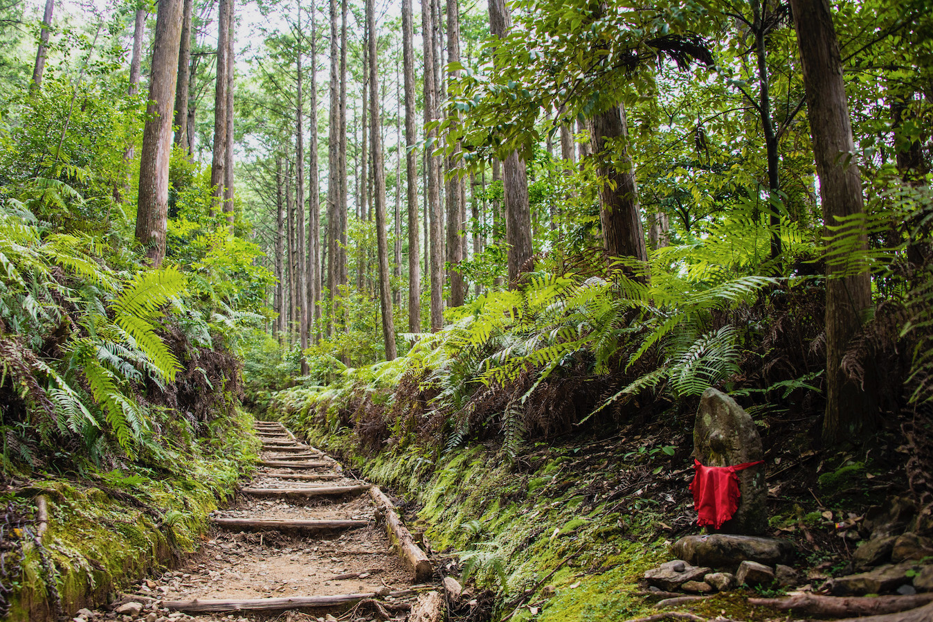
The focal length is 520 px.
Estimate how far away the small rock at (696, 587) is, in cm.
194.1
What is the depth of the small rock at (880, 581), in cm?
156.8
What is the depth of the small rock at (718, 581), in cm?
190.4
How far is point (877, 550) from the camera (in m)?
1.702
